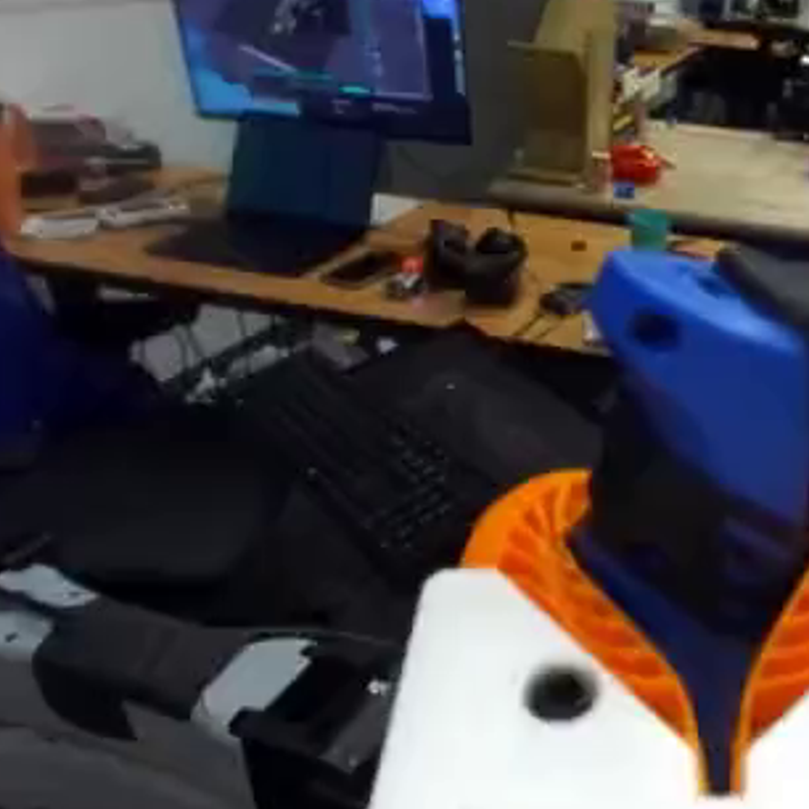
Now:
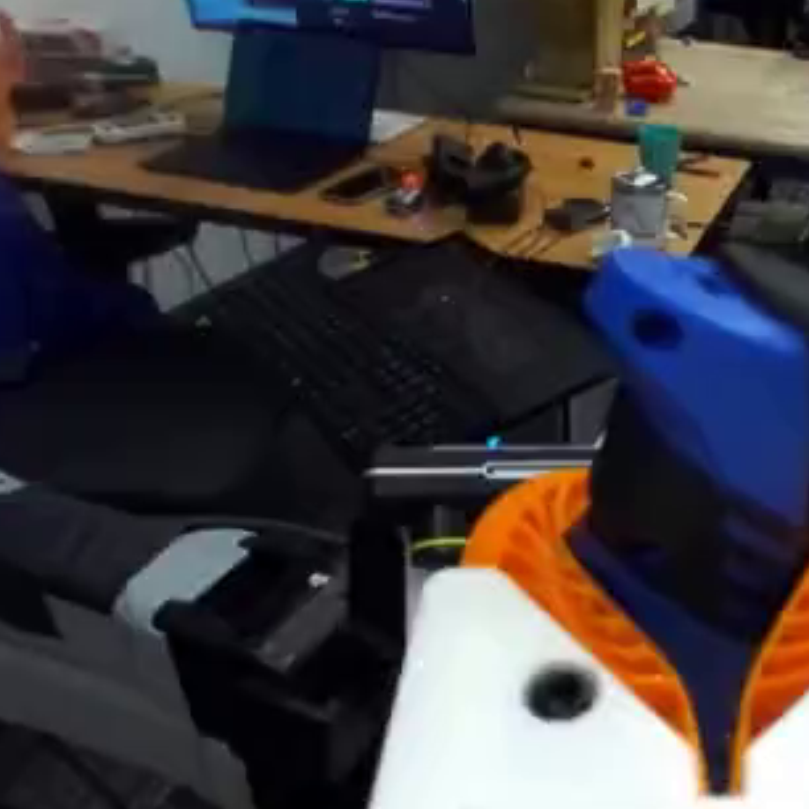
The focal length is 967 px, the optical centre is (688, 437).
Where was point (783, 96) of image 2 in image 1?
[764, 178]
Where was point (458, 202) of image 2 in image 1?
[457, 286]
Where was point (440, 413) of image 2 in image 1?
[452, 503]
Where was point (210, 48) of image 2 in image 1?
[213, 136]
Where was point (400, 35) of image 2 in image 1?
[400, 126]
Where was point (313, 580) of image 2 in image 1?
[372, 687]
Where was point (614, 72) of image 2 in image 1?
[603, 156]
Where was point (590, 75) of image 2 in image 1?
[580, 159]
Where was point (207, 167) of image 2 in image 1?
[212, 252]
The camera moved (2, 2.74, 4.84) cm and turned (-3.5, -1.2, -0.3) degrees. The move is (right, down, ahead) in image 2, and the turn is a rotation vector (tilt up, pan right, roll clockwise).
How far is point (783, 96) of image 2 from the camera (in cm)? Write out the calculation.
Match in image 1: (764, 178)
Lens distortion: small
Without the rotation = (764, 178) rotated by (3.5, 1.2, 0.3) degrees = (788, 113)
Disparity in y = 113 − 96 = 17 px
Pixels from centre = 113 − 437 = -324 px
Depth = (focal length × move down − pixels from centre × move ahead) ÷ disparity = (967 × 2.74 − (-324) × 4.84) ÷ 17 = (2649.58 − (-1568.16)) ÷ 17 = 4217.74 ÷ 17 = 248.1 cm
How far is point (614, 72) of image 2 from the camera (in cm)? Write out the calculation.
Match in image 1: (603, 156)
Lens distortion: small
Without the rotation = (603, 156) rotated by (3.5, 1.2, 0.3) degrees = (624, 91)
Disparity in y = 91 − 72 = 19 px
Pixels from centre = 91 − 437 = -346 px
Depth = (focal length × move down − pixels from centre × move ahead) ÷ disparity = (967 × 2.74 − (-346) × 4.84) ÷ 19 = (2649.58 − (-1674.64)) ÷ 19 = 4324.22 ÷ 19 = 227.6 cm
